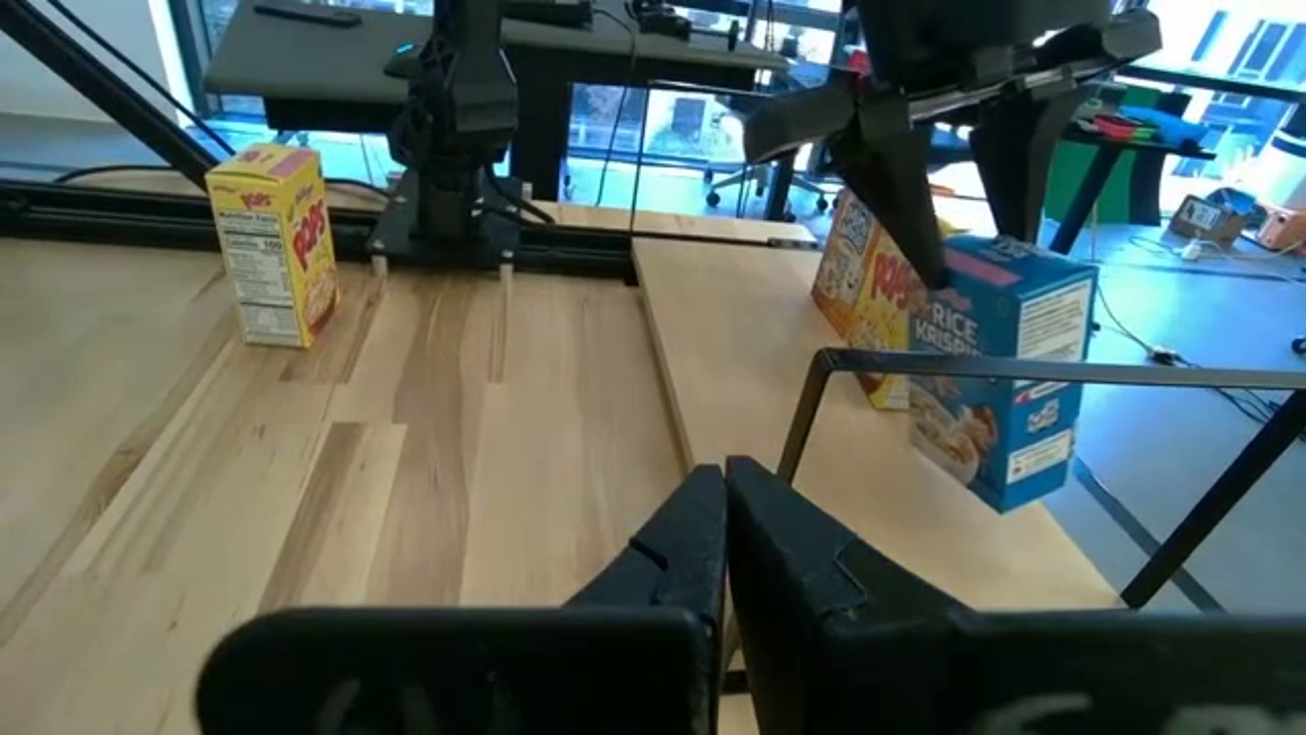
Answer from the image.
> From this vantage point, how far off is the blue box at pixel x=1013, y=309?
approx. 289 mm
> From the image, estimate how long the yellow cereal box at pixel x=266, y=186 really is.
approx. 132 mm
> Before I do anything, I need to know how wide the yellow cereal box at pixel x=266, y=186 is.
approx. 71 mm
